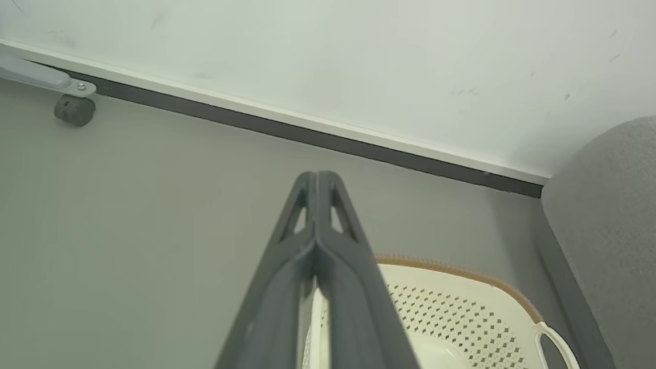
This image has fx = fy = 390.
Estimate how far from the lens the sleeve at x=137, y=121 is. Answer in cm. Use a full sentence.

This image doesn't seem to have a sleeve in it.

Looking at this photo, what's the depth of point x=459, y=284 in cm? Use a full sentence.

In camera coordinates, point x=459, y=284 has a depth of 52.9 cm.

